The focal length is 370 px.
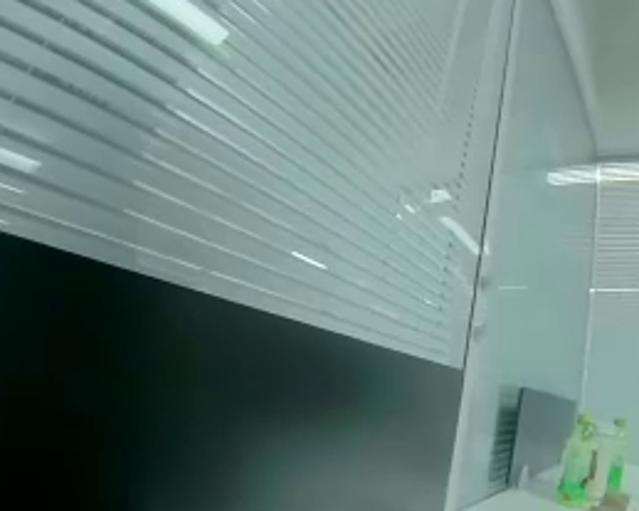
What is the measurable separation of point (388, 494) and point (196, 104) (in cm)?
43.6

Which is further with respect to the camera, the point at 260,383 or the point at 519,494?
the point at 519,494

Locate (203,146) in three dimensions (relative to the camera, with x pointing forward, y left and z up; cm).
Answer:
(32.3, 9.5, 8.9)

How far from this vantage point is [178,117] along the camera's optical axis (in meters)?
0.311

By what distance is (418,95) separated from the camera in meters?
0.536

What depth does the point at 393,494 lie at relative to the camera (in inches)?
14.80

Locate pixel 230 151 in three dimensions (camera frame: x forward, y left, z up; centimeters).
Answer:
(33.9, 7.6, 8.8)

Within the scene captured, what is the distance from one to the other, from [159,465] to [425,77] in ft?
1.899

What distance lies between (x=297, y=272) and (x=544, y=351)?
2.842ft

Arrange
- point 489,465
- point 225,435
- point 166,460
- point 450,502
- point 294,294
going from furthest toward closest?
point 489,465 → point 450,502 → point 294,294 → point 225,435 → point 166,460

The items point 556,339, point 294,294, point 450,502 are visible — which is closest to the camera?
point 294,294

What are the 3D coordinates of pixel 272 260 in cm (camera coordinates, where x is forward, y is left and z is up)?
(35.7, 4.3, -0.4)

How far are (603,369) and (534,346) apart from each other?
913 mm

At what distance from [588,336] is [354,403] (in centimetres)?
164.4

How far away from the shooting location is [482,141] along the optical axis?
0.668m

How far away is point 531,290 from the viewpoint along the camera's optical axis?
831mm

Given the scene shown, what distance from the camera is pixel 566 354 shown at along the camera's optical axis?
110.3cm

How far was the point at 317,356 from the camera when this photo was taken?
0.325 m

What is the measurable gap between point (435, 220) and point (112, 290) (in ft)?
1.431

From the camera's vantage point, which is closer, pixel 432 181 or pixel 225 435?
pixel 225 435

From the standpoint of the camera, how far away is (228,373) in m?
0.270

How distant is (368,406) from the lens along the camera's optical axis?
0.363 meters
